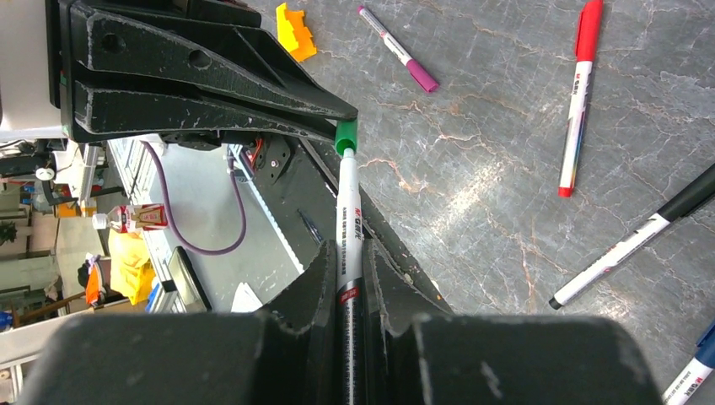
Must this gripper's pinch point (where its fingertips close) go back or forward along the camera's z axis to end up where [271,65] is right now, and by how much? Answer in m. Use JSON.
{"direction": "forward", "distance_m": 0.061}

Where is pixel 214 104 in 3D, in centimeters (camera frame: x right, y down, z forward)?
(-6.8, -4.8, 17.6)

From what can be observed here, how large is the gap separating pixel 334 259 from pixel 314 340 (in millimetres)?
54

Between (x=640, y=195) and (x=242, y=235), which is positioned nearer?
(x=640, y=195)

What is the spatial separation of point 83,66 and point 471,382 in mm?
182

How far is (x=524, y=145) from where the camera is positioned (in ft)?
0.99

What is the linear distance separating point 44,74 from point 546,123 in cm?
31.6

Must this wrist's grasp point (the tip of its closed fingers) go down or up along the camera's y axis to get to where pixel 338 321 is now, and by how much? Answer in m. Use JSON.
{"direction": "down", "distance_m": 0.018}

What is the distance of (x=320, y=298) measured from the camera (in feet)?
0.28

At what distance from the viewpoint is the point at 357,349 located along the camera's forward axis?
10.1 cm

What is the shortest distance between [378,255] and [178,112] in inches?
4.71

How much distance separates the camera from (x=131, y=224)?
0.75 metres

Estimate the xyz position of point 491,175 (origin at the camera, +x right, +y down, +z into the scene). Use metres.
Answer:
(0.121, -0.026, 0.322)

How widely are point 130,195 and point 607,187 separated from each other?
1094 millimetres

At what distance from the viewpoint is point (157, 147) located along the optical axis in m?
0.83

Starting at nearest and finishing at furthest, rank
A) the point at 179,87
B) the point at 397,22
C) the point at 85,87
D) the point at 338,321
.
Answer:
the point at 338,321 < the point at 85,87 < the point at 179,87 < the point at 397,22

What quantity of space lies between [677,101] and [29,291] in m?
6.06

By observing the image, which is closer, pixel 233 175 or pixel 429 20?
pixel 429 20

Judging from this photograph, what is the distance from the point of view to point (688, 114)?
233 mm

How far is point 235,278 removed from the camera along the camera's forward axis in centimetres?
63.2

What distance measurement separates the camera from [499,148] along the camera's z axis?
1.038 ft

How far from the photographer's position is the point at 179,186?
768mm

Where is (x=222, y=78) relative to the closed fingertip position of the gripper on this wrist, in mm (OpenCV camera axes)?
(-61, -75, 20)

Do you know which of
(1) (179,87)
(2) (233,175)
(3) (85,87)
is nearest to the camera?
(3) (85,87)

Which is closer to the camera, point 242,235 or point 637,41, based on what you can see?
point 637,41

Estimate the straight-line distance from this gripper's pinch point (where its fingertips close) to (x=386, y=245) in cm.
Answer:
26.4

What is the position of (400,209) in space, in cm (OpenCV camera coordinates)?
(4.8, 0.6, 39.1)
